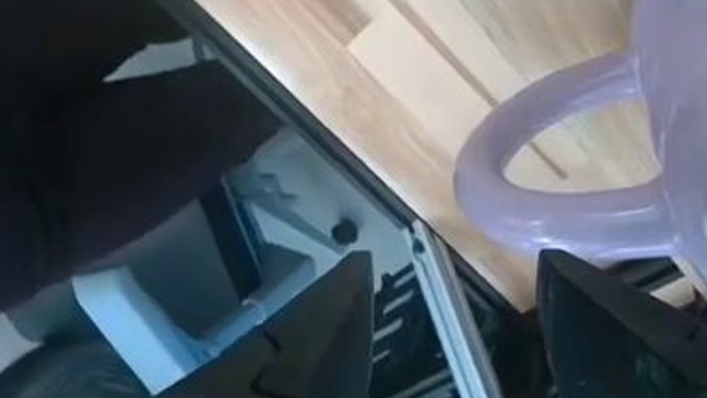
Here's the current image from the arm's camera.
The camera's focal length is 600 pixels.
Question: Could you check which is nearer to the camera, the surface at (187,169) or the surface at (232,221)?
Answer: the surface at (187,169)

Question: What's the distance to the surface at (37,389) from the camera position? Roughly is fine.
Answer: 1069 mm

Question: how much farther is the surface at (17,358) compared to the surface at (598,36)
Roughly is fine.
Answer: 846 mm

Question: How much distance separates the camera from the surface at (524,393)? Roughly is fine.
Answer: 385 mm

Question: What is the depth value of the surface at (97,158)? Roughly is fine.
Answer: 743 mm

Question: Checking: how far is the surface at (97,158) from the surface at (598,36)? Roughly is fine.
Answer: 613 mm

